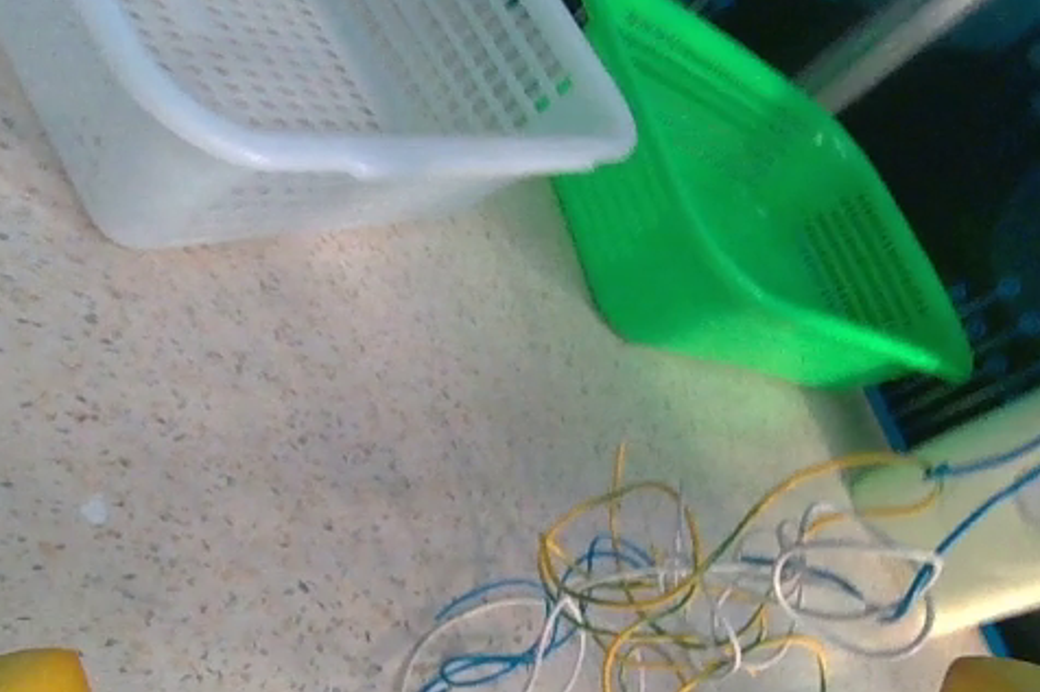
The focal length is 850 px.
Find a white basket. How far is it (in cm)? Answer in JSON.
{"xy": [258, 51], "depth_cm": 40.9}
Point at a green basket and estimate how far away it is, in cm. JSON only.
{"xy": [748, 239], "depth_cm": 71.2}
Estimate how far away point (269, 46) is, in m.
0.417
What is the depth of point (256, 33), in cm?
41.4
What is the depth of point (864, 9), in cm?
79.4
